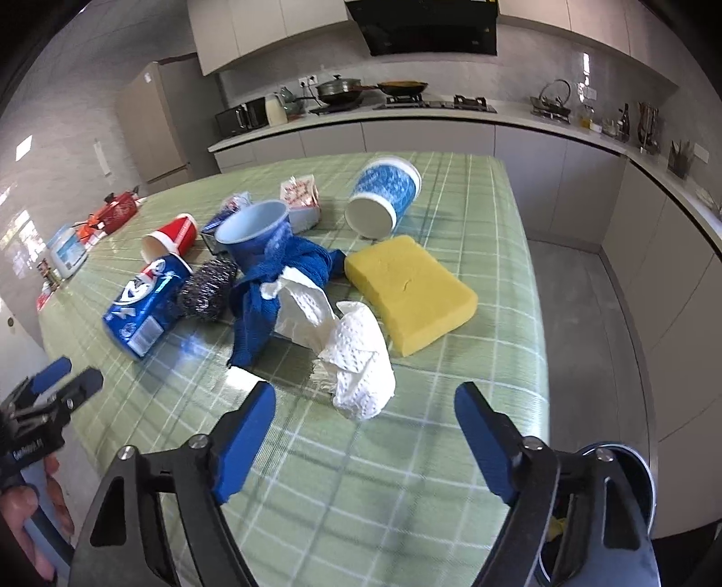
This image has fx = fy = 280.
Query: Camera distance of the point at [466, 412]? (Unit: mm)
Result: 99 mm
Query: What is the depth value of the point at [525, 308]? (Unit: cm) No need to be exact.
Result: 20 cm
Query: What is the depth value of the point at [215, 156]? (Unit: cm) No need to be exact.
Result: 177 cm
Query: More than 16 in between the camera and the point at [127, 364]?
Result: no
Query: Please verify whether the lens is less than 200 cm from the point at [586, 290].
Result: yes
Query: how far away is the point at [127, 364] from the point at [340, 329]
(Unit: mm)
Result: 259 mm
